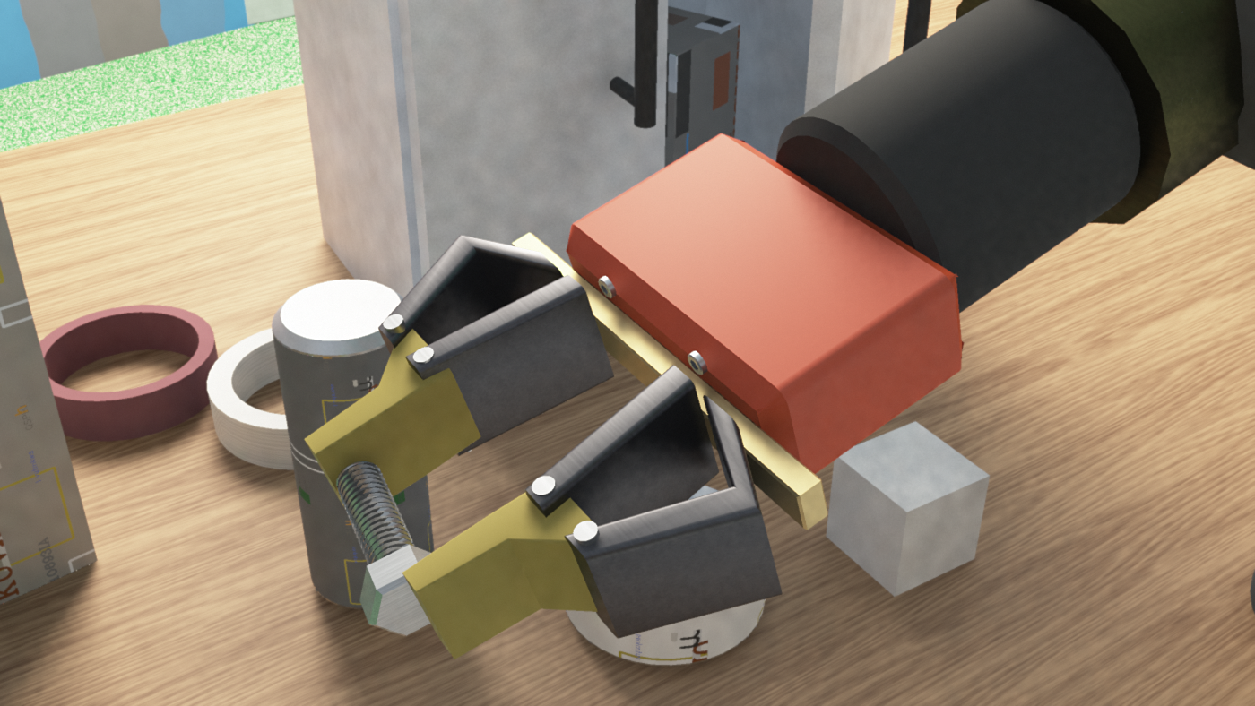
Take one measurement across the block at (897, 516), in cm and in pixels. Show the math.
Physical size ~ 6.5 cm
Endpoints: (856, 563), (955, 451)
Size in pixels = sqrt((955 - 856)**2 + (563 - 451)**2) = 149 px
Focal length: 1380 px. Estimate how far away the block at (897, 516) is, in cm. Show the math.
Depth = focal length * physical size / size in pixels = 1380 * 6.5 / 149 = 60.2 cm
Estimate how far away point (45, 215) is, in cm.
88.3
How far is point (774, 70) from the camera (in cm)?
85.9
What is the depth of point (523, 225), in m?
0.707
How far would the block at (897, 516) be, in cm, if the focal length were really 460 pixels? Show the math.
Depth = focal length * physical size / size in pixels = 460 * 6.5 / 149 = 20.1 cm
